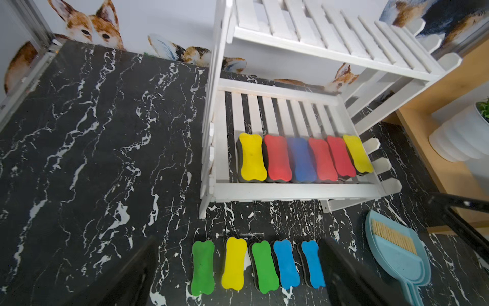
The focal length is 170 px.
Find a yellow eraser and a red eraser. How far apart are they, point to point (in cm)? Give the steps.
Yellow eraser: pixel (236, 246), depth ≈ 30.6 cm
Red eraser: pixel (326, 172), depth ≈ 26.0 cm
Difference in the image plane ≈ 18.9 cm
Depth difference = 30.6 − 26.0 = 4.6 cm
Straight-line distance = √(difference in the image plane² + depth difference²) = √(18.9² + 4.6²) = 19.5 cm
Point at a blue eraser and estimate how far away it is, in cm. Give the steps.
Location: (303, 167)
Edge pixels: (299, 137), (304, 182)
Apparent size = √((304 − 299)² + (182 − 137)²) = 45 px
Real size ≈ 6.9 cm
Distance = focal length × real size / apparent size = 170 × 6.9 / 45 = 26.1 cm
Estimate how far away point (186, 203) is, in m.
0.337
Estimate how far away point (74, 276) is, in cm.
25.2
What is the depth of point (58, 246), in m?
0.263
